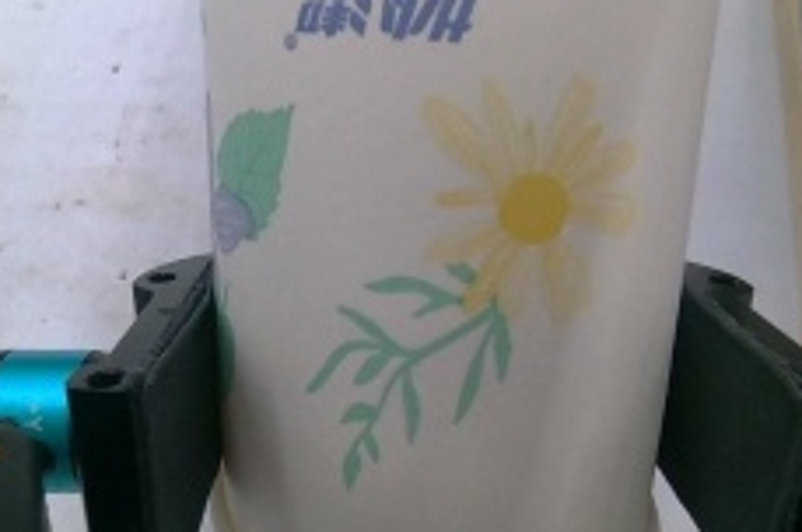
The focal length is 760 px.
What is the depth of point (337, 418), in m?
0.082
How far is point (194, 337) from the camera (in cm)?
8.9
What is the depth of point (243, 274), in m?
0.085
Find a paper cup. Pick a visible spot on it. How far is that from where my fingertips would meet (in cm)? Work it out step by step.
Where the fingertips would meet: pixel (429, 354), depth ≈ 11.4 cm
Paper cup: pixel (460, 33), depth ≈ 6.8 cm
Ahead = object depth − fingertip depth = 6.8 − 11.4 = -4.6 cm
Right of the fingertips ≈ -0.1 cm
Down from the fingertips ≈ -3.2 cm
Distance = √(ahead² + right² + down²) = √((-4.6)² + (-0.1)² + (-3.2)²) = 5.6 cm
